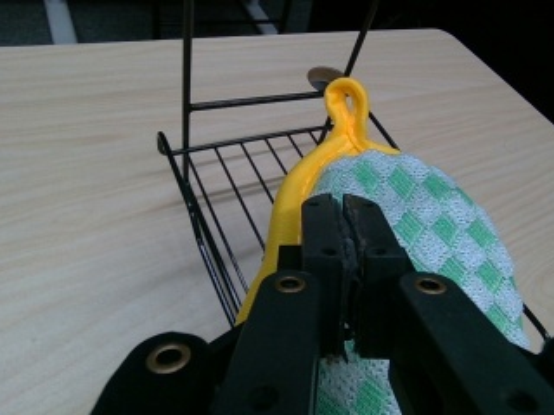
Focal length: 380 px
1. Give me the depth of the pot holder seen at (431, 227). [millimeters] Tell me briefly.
122 millimetres.
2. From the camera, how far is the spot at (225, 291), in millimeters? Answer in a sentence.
The camera is 219 millimetres from the spot at (225, 291).
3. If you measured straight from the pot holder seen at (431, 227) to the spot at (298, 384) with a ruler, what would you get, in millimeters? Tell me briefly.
Estimated: 88 millimetres.
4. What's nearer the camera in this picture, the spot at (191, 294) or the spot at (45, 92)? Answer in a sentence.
The spot at (191, 294) is in front.
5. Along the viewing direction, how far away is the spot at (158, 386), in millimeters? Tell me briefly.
Somewhere near 55 millimetres.
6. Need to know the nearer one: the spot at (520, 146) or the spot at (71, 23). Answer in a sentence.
That's the spot at (520, 146).
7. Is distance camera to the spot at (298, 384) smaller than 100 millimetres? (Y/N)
Y
